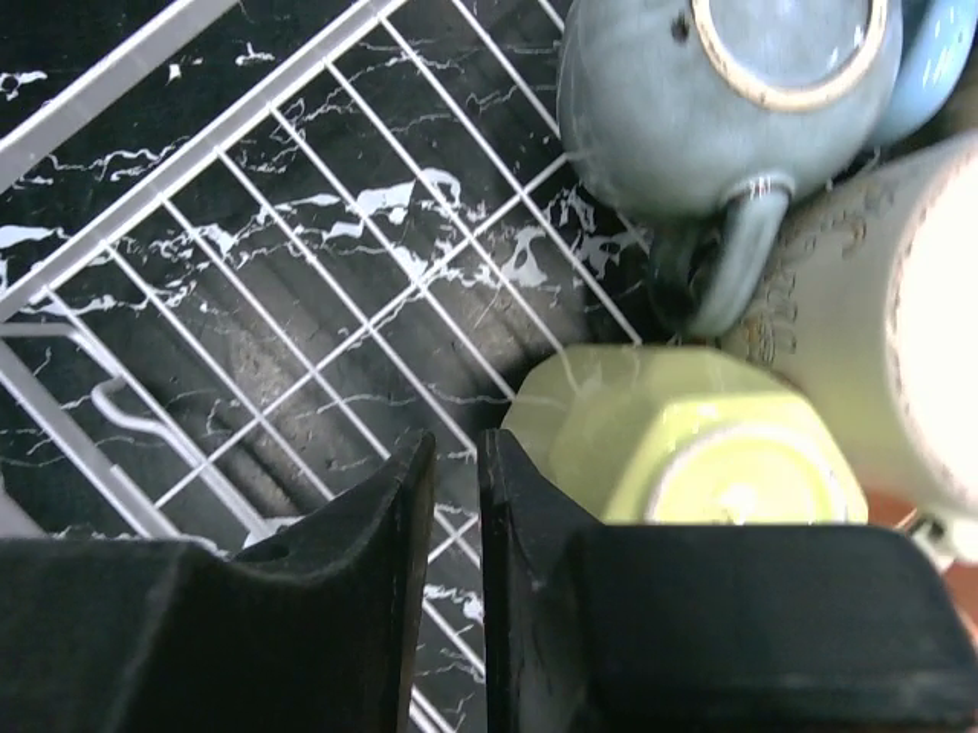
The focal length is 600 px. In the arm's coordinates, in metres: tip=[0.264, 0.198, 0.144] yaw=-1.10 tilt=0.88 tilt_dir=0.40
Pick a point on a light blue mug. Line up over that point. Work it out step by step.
Light blue mug: pixel (939, 26)
Going straight down, the gripper lands at: (439, 406)
Gap right in the image ≈ 0.138 m
Gap up in the image ≈ 0.116 m
Image right, in the arm's axes = (cos(yaw), sin(yaw)) = (cos(-1.10), sin(-1.10)) = (0.454, -0.891)
Image up, in the arm's axes = (-sin(yaw), cos(yaw)) = (0.891, 0.454)
Move = gap right · image right + gap up · image up = 0.138 · (0.454, -0.891) + 0.116 · (0.891, 0.454) = (0.166, -0.070) m
Target = tip + move = (0.264, 0.198) + (0.166, -0.070) = (0.430, 0.128) m
Distance to move = √(0.166² + (-0.070)²) = 0.180 m
Lined up to begin with (within 0.02 m)? 0.180 ≥ 0.02, so no
